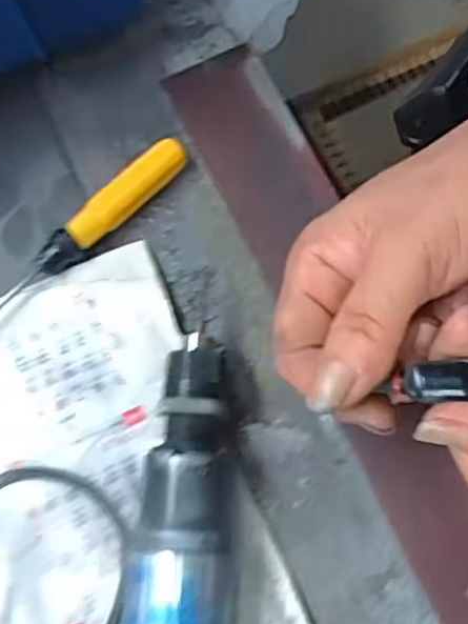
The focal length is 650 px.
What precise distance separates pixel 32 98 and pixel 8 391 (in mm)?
146

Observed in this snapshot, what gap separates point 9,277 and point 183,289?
0.258 feet

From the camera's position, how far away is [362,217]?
0.22 metres

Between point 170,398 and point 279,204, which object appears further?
point 279,204

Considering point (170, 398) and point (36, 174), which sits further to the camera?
point (36, 174)

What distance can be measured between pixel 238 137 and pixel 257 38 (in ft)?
2.84

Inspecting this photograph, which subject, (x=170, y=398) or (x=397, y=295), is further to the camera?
(x=170, y=398)

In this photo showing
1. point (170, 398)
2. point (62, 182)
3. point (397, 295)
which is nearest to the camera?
point (397, 295)

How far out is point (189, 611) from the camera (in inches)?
8.77

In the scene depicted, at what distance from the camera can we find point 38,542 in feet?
0.88

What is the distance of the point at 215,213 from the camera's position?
0.31 metres

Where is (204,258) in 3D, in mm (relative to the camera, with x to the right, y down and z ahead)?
(-13, -24, 303)

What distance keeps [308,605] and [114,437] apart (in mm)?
106

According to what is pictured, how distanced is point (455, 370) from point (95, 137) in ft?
0.70

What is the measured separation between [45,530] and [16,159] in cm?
17.4

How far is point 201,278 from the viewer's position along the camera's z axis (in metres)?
0.30

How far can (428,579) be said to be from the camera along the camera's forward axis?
0.25 metres

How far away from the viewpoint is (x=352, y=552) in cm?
25.9

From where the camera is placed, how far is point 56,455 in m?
0.28

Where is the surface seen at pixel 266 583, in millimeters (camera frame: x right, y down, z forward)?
(13, 109, 255)

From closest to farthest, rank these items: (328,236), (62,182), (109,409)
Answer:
1. (328,236)
2. (109,409)
3. (62,182)

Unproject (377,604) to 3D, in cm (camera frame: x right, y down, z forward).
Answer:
(5.7, 11.7, 25.2)

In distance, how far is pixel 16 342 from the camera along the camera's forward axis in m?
0.29
